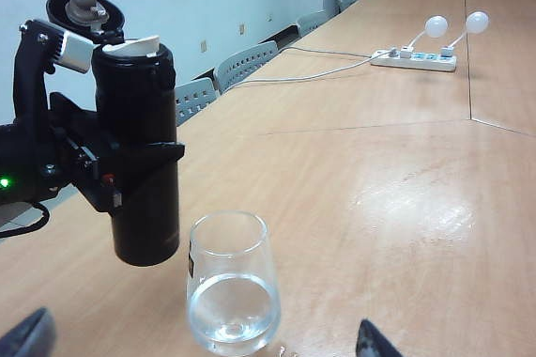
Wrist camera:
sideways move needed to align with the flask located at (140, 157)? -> left by 3.1 inches
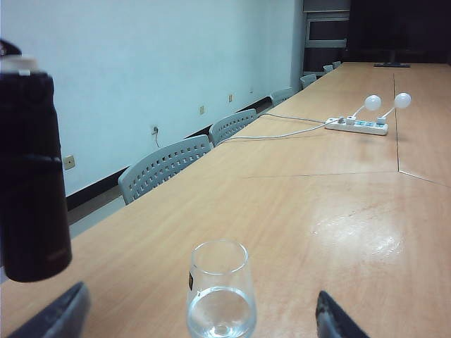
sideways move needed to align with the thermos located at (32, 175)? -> left by 6.8 inches
